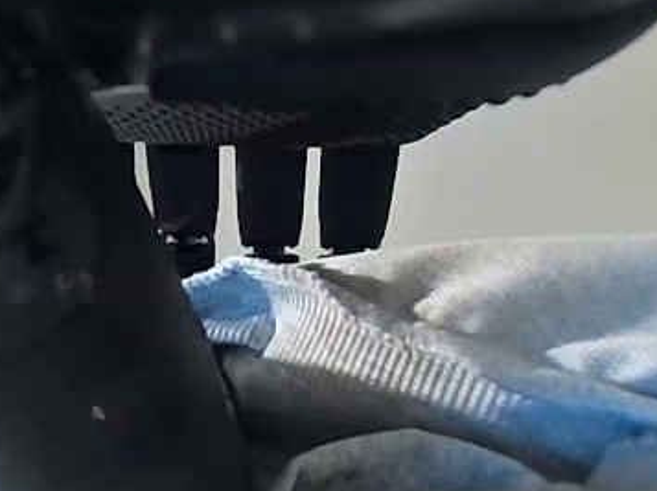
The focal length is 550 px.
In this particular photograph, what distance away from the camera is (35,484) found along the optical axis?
0.058 m

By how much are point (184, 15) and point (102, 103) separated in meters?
0.024

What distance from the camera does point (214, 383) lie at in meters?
0.067

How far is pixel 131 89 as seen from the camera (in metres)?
0.062

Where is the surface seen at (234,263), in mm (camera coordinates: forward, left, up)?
(110, 19, -4)

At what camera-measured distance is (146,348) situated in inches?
2.29

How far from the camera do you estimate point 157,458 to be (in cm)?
6.2

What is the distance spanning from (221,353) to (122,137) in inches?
1.53

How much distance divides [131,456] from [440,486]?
0.038 metres

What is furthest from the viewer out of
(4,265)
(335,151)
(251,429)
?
(335,151)

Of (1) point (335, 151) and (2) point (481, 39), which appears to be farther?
(1) point (335, 151)

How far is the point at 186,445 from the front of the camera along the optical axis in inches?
2.50

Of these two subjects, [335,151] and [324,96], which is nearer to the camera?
[324,96]

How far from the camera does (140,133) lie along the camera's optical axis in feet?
0.285

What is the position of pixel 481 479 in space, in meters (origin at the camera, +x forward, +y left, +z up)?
(0.069, -0.019, -0.029)

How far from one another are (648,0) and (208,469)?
7.0 cm

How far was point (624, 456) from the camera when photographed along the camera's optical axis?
6.9cm
